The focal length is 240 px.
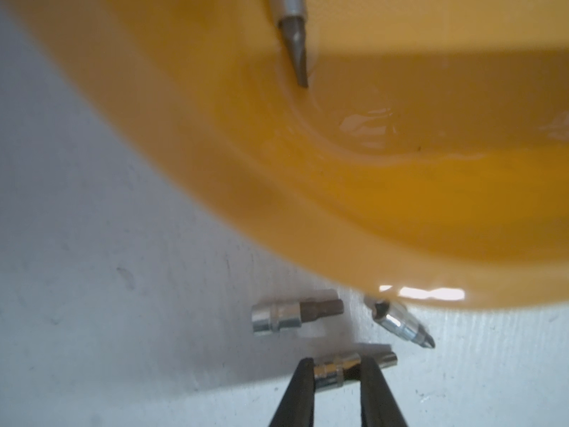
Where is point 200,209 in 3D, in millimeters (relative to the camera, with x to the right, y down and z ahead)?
(-28, -1, 87)

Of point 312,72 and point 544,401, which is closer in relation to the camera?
point 312,72

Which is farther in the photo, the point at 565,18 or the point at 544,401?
the point at 544,401

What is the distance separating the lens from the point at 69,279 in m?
0.091

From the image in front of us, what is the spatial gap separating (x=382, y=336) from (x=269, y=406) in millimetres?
56

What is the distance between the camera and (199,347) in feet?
0.315

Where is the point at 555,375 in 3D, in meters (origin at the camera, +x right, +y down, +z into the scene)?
(0.138, 0.077, 0.101)

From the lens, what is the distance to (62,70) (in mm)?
78

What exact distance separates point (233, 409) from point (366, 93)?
0.126m

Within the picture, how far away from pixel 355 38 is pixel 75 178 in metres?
0.096

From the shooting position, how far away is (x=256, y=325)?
88mm

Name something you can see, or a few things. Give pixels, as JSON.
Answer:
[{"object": "shallow yellow plastic storage box", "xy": [407, 192]}]

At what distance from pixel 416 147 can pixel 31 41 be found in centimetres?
11.8

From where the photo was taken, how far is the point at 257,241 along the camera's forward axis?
88 millimetres

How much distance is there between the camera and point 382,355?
0.096 metres

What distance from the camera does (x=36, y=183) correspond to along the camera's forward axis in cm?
8.4

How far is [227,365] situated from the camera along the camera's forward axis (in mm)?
98
